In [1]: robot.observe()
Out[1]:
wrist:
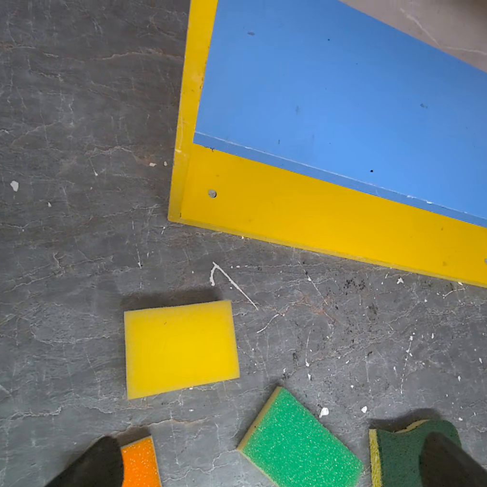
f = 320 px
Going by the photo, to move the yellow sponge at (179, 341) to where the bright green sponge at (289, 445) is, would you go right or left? right
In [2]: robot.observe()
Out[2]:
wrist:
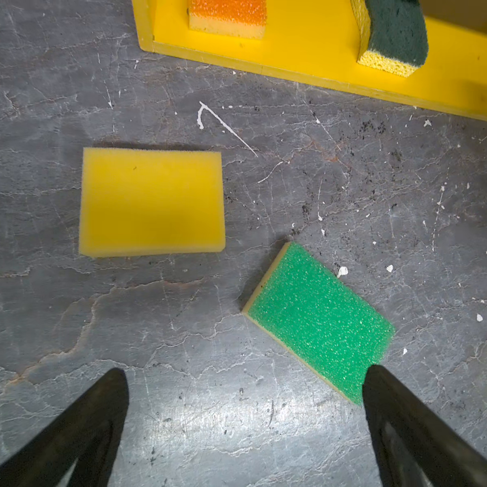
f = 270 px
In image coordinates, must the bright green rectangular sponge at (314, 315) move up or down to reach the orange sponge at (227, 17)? up
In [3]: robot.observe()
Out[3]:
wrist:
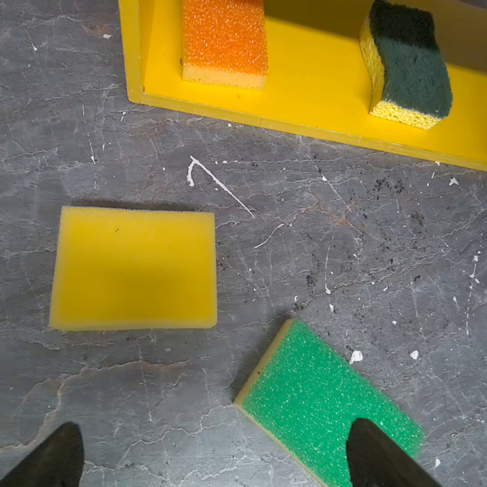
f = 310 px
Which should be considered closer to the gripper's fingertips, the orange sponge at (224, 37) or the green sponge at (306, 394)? the green sponge
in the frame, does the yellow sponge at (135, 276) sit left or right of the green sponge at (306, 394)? left
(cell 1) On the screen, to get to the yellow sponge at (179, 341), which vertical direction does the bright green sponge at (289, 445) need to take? up
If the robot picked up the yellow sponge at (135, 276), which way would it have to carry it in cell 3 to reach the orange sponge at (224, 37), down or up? up
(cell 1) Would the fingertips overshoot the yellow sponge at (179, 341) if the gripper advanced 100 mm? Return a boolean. false
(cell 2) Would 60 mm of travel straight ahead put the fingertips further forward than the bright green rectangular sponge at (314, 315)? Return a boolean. false
